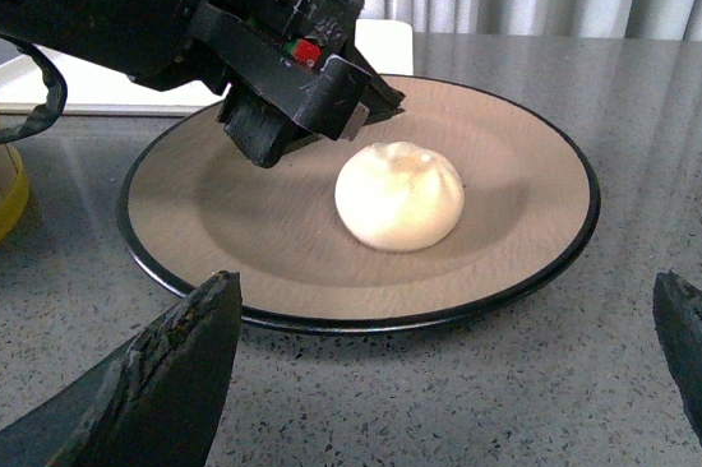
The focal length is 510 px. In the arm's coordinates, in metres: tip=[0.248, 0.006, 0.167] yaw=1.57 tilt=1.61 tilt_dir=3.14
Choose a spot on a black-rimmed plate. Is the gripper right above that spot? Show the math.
Black-rimmed plate: at (522, 179)
Going straight down, the gripper lands: below the picture
Gap right in the picture ~ 0.056 m
Gap up in the picture ~ 0.151 m
Picture right, in the arm's axes = (cos(yaw), sin(yaw)) = (cos(1.57), sin(1.57)) = (0.001, 1.000)
Picture up, in the arm's axes = (-sin(yaw), cos(yaw)) = (-1.000, 0.001)
Move = gap right * picture right + gap up * picture up = 0.056 * (0.001, 1.000) + 0.151 * (-1.000, 0.001) = (-0.151, 0.056) m
Goal = tip + move = (0.248, 0.006) + (-0.151, 0.056) = (0.097, 0.062) m
Distance to move = sqrt((-0.151)**2 + 0.056**2) = 0.161 m
Lined up (within 0.02 m)? 0.161 >= 0.02, so no
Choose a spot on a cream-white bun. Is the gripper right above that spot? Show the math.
Cream-white bun: at (400, 195)
Going straight down, the gripper lands: below the picture
Gap right in the picture ~ -0.007 m
Gap up in the picture ~ 0.103 m
Picture right, in the arm's axes = (cos(yaw), sin(yaw)) = (cos(1.57), sin(1.57)) = (0.001, 1.000)
Picture up, in the arm's axes = (-sin(yaw), cos(yaw)) = (-1.000, 0.001)
Move = gap right * picture right + gap up * picture up = -0.007 * (0.001, 1.000) + 0.103 * (-1.000, 0.001) = (-0.103, -0.007) m
Goal = tip + move = (0.248, 0.006) + (-0.103, -0.007) = (0.145, -0.001) m
Distance to move = sqrt((-0.103)**2 + (-0.007)**2) = 0.103 m
Lined up (within 0.02 m)? 0.103 >= 0.02, so no
